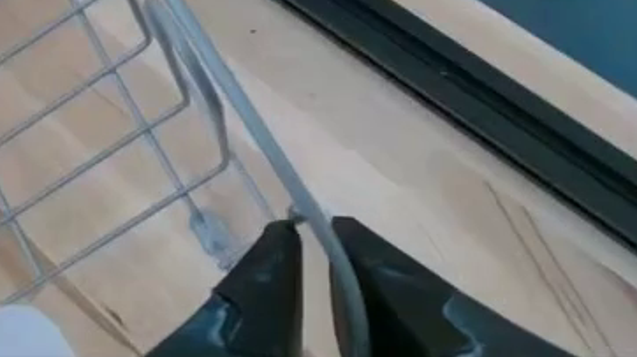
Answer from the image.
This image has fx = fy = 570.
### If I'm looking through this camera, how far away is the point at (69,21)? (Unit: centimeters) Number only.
21.0

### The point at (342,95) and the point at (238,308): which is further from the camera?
point at (342,95)

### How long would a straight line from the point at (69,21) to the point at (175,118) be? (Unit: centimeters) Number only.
6.0

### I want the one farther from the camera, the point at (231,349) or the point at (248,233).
point at (248,233)

